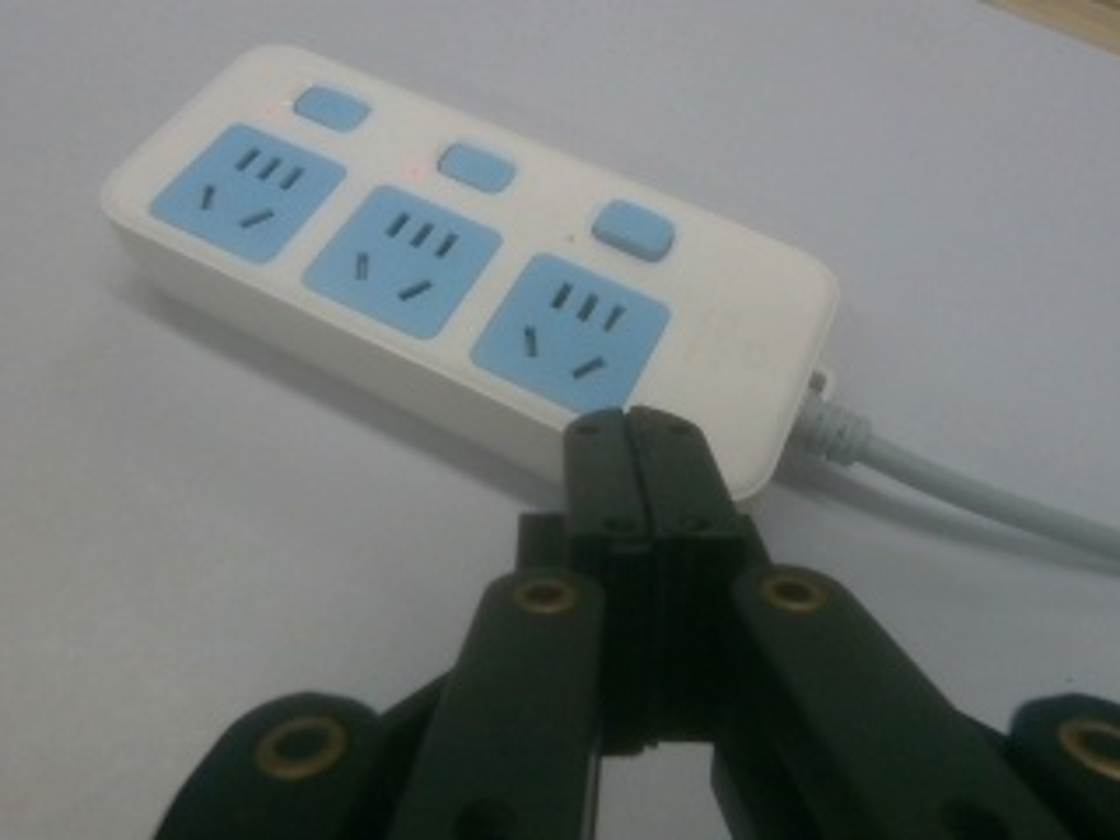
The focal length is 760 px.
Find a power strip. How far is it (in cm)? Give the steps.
Pixel: (463, 271)
Edge pixels: (141, 147), (797, 412)
Size in pixels = √((797 - 141)² + (412 - 147)²) = 708 px
Real size ≈ 16.5 cm
Depth = focal length × real size / size in pixels = 760 × 16.5 / 708 = 17.7 cm
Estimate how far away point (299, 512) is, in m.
0.17
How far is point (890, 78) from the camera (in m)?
0.26
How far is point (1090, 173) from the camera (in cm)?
24.4
